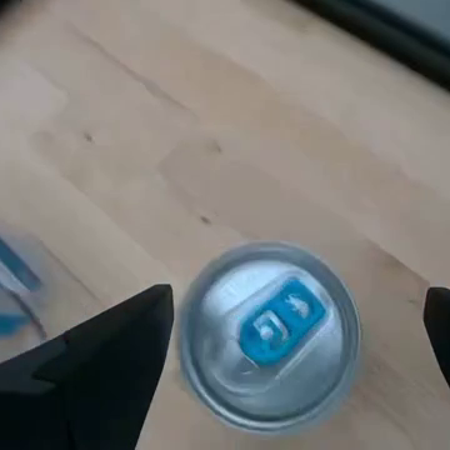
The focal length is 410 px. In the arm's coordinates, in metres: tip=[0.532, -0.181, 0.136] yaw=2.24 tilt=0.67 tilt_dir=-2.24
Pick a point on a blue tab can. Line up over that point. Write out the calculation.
Blue tab can: at (269, 324)
Going straight down, the gripper lands at: (302, 297)
Error right in the image ≈ -0.009 m
Error up in the image ≈ -0.007 m
Image right, in the arm's axes = (cos(yaw), sin(yaw)) = (cos(2.24), sin(2.24)) = (-0.620, 0.784)
Image up, in the arm's axes = (-sin(yaw), cos(yaw)) = (-0.784, -0.620)
Move = error right × image right + error up × image up = -0.009 × (-0.620, 0.784) + (-0.007) × (-0.784, -0.620) = (0.011, -0.003) m
Target = tip + move = (0.532, -0.181) + (0.011, -0.003) = (0.543, -0.184) m
Length of the move = √(0.011² + (-0.003)²) = 0.011 m
Lined up to begin with (within 0.02 m)? 0.011 < 0.02, so yes
